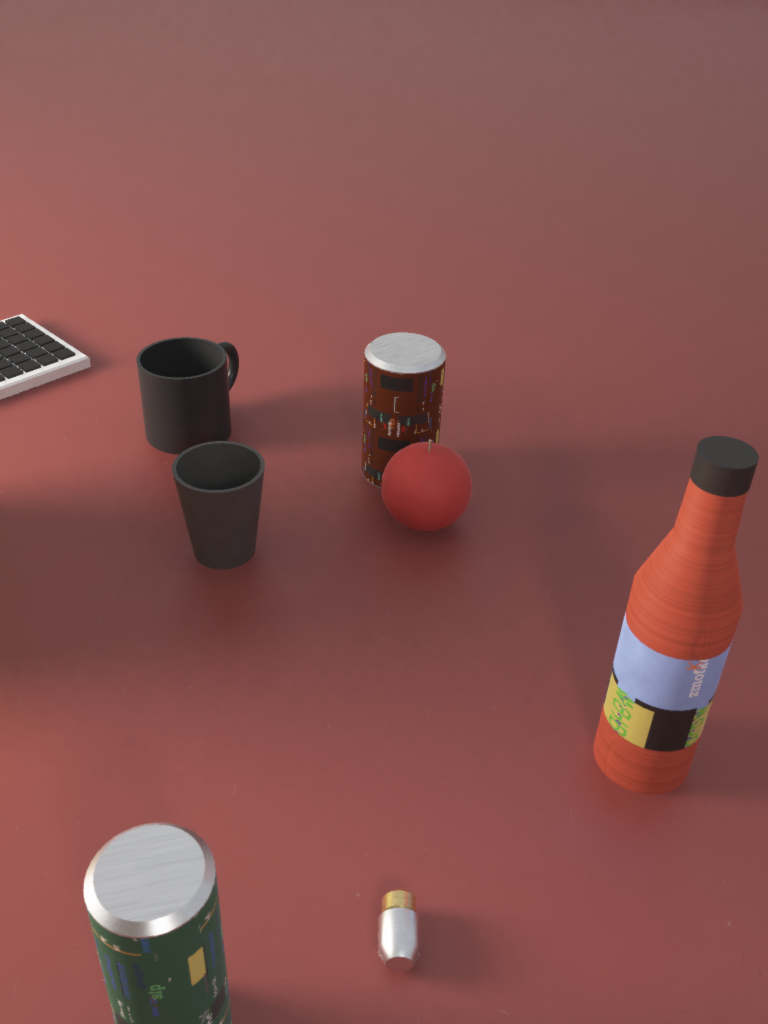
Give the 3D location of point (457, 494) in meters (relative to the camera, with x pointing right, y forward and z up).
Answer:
(0.057, 0.785, 0.014)

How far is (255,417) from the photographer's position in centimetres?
95.3

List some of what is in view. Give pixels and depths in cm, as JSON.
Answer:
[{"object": "mug", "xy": [186, 399], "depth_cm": 86.5}]

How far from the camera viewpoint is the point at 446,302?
117.3 cm

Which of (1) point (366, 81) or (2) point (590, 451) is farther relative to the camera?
(1) point (366, 81)

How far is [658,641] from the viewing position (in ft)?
1.800

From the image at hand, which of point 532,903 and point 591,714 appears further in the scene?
point 591,714

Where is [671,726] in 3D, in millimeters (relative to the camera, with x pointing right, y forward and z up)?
(166, 580, -124)

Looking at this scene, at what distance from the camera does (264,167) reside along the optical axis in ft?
5.041

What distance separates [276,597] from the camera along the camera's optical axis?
750mm

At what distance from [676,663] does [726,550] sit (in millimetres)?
71

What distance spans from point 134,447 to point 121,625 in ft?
0.768

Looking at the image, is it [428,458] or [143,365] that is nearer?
[428,458]

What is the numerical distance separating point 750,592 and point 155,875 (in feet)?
1.736

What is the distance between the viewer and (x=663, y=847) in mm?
587

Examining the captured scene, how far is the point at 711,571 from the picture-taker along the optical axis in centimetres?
52.5

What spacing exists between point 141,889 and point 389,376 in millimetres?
479

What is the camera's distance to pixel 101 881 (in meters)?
0.407
